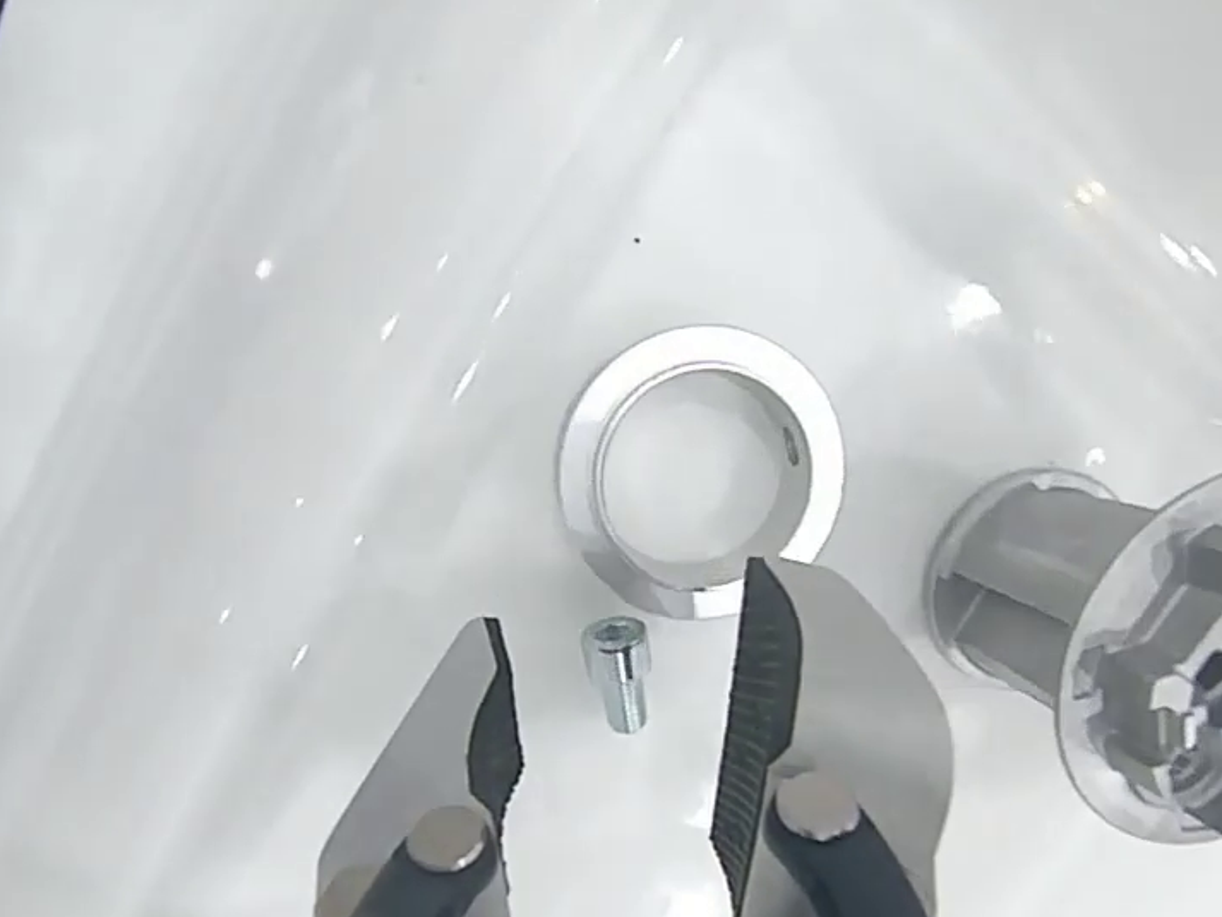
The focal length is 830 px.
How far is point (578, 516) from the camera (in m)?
0.153
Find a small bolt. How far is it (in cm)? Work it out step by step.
Position in the image: (616, 679)
Endpoints: (610, 618), (630, 735)
Apparent span = √((630 − 610)² + (735 − 618)²) = 119 px
Real span ≈ 2.5 cm
Depth = focal length × real span ÷ apparent span = 830 × 2.5 ÷ 119 = 17.4 cm
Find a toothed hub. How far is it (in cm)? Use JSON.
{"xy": [1195, 669], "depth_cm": 10.8}
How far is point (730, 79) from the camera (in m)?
0.138
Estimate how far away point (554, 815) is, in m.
0.175
